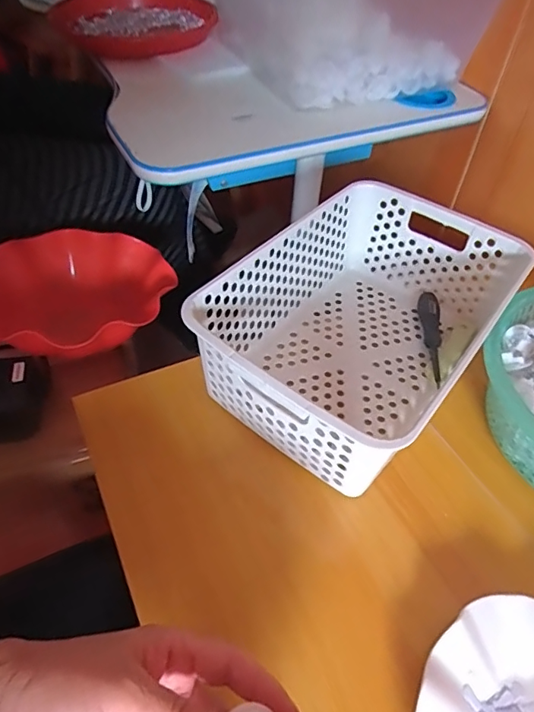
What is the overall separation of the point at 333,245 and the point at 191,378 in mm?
239

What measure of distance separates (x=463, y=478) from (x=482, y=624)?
4.62 inches

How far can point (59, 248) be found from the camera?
61.7 cm

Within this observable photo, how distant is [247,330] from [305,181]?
37.7 cm

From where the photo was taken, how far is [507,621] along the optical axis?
355 mm

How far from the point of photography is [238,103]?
68.7 centimetres

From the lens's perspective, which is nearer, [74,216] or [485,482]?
[485,482]

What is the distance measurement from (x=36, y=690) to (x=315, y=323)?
1.356ft

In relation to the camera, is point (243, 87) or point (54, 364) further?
point (243, 87)

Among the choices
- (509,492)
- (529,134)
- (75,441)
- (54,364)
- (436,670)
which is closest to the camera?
(436,670)

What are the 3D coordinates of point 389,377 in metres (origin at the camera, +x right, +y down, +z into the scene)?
(0.126, 0.022, 0.516)

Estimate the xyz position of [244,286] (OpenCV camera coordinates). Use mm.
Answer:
(-21, -65, 465)

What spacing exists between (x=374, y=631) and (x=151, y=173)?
44.7 centimetres

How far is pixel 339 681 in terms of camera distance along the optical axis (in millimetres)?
358

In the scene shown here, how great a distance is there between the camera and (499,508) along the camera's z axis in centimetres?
42.8

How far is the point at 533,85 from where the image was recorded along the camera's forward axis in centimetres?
61.4

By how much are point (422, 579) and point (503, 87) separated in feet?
2.01

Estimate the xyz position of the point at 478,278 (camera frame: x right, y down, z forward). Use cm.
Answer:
(22.8, -8.4, 54.0)

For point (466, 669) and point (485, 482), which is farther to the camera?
point (485, 482)

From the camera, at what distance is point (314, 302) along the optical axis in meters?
0.58

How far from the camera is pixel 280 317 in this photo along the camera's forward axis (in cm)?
54.6

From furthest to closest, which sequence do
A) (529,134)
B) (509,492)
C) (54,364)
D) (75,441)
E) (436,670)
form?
(529,134) → (54,364) → (75,441) → (509,492) → (436,670)

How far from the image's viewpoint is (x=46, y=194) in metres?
0.66
